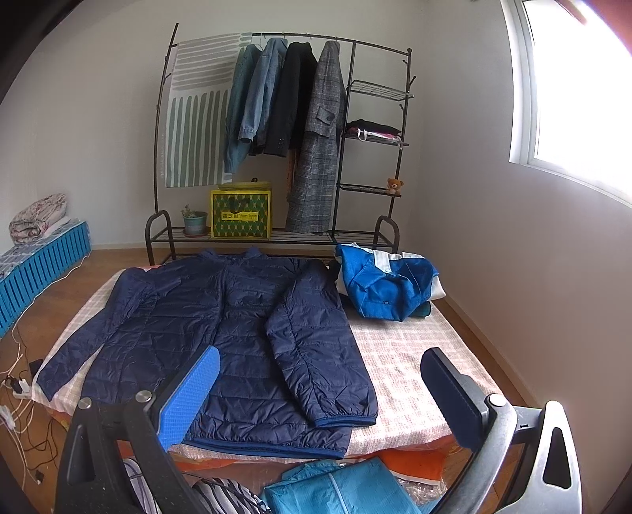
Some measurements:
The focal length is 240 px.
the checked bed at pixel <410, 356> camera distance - 51.0 cm.
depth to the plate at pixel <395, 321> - Not in view.
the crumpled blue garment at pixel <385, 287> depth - 61.9 cm.
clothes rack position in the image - <349, 79>
